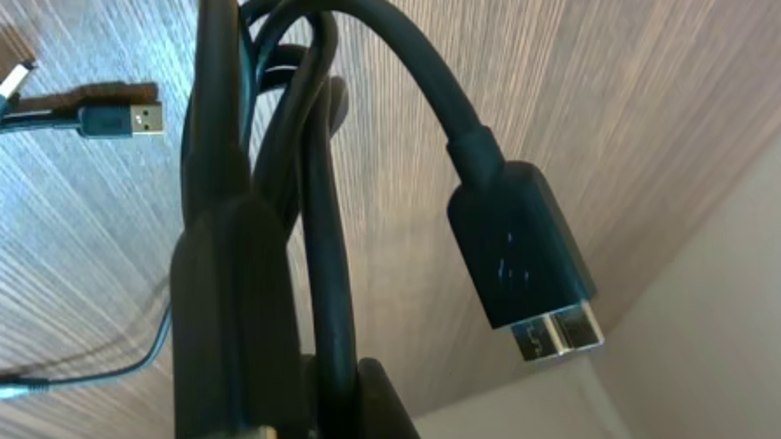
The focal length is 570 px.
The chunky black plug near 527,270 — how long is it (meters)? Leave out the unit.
0.027
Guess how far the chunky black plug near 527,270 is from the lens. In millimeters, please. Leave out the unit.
81
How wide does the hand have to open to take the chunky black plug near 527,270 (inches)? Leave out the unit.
0.6
